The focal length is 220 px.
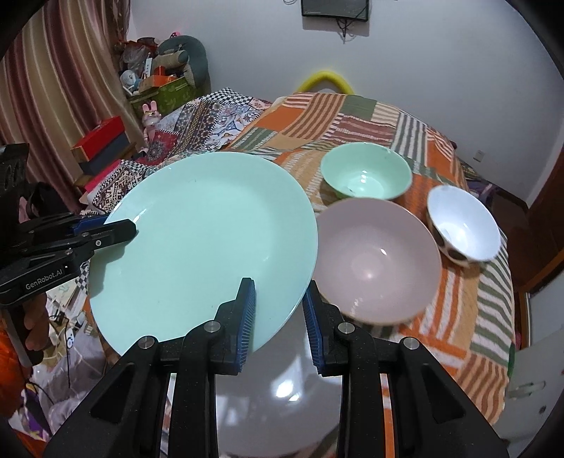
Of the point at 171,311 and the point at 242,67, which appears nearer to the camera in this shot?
the point at 171,311

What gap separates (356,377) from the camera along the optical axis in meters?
0.052

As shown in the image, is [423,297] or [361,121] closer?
[423,297]

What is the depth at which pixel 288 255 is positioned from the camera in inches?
5.01

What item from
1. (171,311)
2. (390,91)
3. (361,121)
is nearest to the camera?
(171,311)

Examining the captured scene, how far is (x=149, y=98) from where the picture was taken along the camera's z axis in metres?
1.123

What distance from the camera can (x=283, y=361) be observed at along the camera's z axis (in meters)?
0.194

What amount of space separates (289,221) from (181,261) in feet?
0.271

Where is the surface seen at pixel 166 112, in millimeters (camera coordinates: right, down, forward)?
(-771, -858, 1213)

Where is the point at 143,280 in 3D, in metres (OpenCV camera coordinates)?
(-0.099, 0.034, 0.139)

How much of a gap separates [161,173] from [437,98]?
1.625 metres

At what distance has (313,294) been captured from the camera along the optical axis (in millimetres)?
103

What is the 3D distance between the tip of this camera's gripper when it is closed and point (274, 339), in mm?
110

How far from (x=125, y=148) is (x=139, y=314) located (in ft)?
3.667

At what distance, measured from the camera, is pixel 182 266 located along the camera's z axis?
144 mm

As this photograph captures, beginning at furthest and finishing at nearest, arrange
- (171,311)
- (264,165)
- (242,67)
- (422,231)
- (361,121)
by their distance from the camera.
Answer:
(242,67) > (361,121) > (422,231) > (264,165) > (171,311)

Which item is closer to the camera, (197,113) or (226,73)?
(197,113)

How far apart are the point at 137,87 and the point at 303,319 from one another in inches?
71.63

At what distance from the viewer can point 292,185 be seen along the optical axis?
145mm

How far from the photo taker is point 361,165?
1.153ft

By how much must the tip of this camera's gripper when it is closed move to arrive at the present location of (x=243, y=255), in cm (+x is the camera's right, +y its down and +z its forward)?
(-2.2, -2.3, 1.2)

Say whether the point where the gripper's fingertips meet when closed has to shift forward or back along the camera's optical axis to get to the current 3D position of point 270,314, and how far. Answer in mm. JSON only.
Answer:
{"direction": "back", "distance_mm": 20}

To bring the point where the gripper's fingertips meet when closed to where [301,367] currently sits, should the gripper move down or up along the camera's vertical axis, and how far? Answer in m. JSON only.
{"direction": "down", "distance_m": 0.096}

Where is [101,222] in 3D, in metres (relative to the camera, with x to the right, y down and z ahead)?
(-0.163, -0.011, 0.155)

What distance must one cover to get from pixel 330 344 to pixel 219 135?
0.876m

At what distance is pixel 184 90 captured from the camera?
48.58 inches

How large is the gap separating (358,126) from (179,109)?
0.769 m
